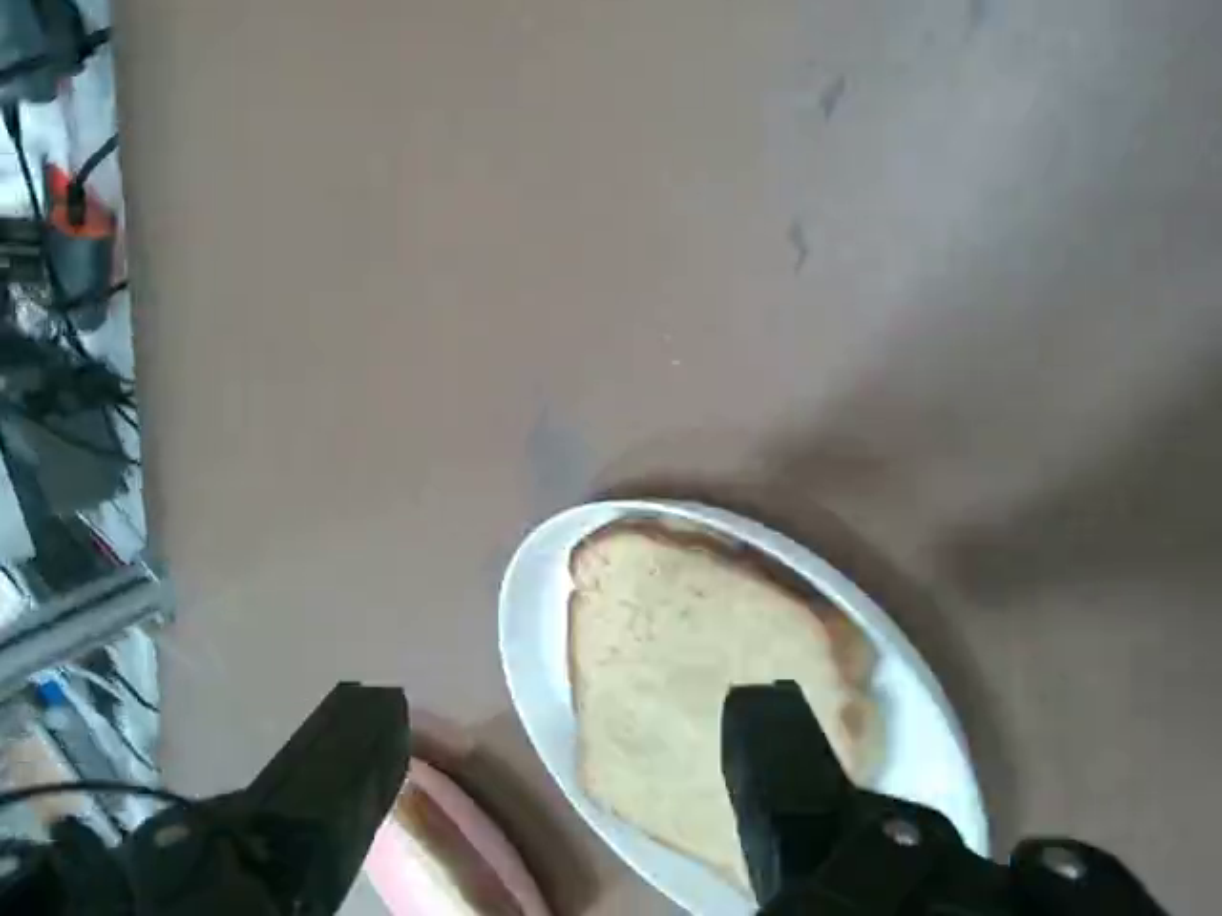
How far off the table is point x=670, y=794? Measured up from the table, point x=670, y=794 is at 1.9 centimeters.
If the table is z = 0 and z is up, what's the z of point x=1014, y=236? Measured up from the table, point x=1014, y=236 is at 0.0 centimeters.
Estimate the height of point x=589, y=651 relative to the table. Relative to the table, the height of point x=589, y=651 is 2.1 centimeters.
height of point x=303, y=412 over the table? Measured up from the table, point x=303, y=412 is at 0.0 centimeters.
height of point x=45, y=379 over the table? Measured up from the table, point x=45, y=379 is at 2.5 centimeters.
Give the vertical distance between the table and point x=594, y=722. Measured up from the table, point x=594, y=722 is at 2.1 centimeters.
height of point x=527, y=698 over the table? Measured up from the table, point x=527, y=698 is at 1.8 centimeters.
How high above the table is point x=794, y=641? Relative to the table, the height of point x=794, y=641 is 1.9 centimeters.
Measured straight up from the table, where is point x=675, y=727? Point x=675, y=727 is 1.8 centimeters above the table.
